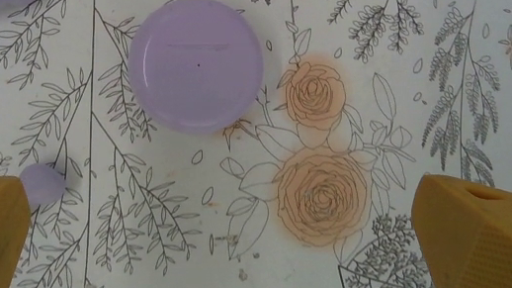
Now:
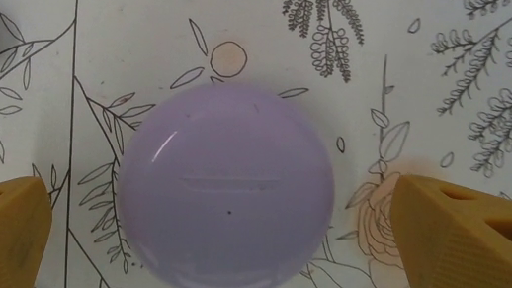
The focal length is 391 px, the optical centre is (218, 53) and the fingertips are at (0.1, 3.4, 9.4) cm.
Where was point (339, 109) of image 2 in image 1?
[265, 22]
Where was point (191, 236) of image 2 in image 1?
[176, 85]
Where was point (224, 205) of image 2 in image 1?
[195, 60]
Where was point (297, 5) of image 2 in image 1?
out of view
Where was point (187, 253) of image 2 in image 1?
[172, 93]
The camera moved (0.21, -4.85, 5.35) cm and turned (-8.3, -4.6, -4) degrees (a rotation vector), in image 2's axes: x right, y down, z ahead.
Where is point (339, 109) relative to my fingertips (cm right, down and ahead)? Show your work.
Same point in image 1: (265, 22)
Lens distortion: small
Corrected for the turn = (265, 22) rotated by (8.3, 4.6, 4) degrees = (303, -32)
Shift in y = -32 - 109 = -141 px
Pixels from centre = -32 - 53 = -85 px
Depth = (focal length * move down - pixels from centre * move ahead) / shift = (391 * (-4.85) - (-85) * 5.35) / (-141) = (-1896.35 - (-454.75)) / (-141) = -1441.6 / (-141) = 10.2 cm
Right of the camera = (x - centre x) * depth / focal length = (339 - 218) * 10.2 / 391 = 3.2 cm
Down from the camera = (y - centre y) * depth / focal length = (109 - 53) * 10.2 / 391 = 1.5 cm
Offset = (right, down, depth) - fingertips = (3.2, 1.5, 10.2) - (0.1, 3.4, 9.4) = (3.1, -1.9, 0.8) cm
Is that point where the fingertips would close? no
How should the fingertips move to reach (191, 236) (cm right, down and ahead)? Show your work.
Same point in image 1: (176, 85)
Lens distortion: small
Corrected for the turn = (176, 85) rotated by (8.3, 4.6, 4) degrees = (207, 26)
Shift in y = 26 - 236 = -210 px
Pixels from centre = 26 - 53 = -27 px
Depth = (focal length * move down - pixels from centre * move ahead) / shift = (391 * (-4.85) - (-27) * 5.35) / (-210) = (-1896.35 - (-144.45)) / (-210) = -1751.9 / (-210) = 8.3 cm
Right of the camera = (x - centre x) * depth / focal length = (191 - 218) * 8.3 / 391 = -0.6 cm
Down from the camera = (y - centre y) * depth / focal length = (236 - 53) * 8.3 / 391 = 3.9 cm
Offset = (right, down, depth) - fingertips = (-0.6, 3.9, 8.3) - (0.1, 3.4, 9.4) = (-0.7, 0.5, -1.1) cm
Is that point where the fingertips would close? yes
